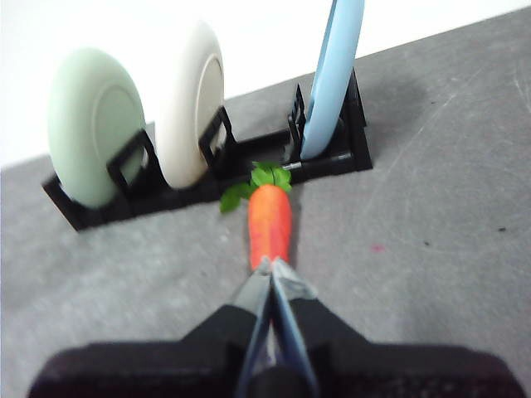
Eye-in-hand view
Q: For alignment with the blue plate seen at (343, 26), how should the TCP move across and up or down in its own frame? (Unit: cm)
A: You'd move 5.8 cm right and 9.1 cm up.
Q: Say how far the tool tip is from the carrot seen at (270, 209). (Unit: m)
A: Approximately 0.201 m.
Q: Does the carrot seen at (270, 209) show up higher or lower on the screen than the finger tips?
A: The carrot seen at (270, 209) is higher in the image.
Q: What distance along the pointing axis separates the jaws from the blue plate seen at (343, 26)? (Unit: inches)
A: That'd be 8.5 in.
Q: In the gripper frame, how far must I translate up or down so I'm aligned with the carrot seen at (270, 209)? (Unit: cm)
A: Go 5.8 cm down.
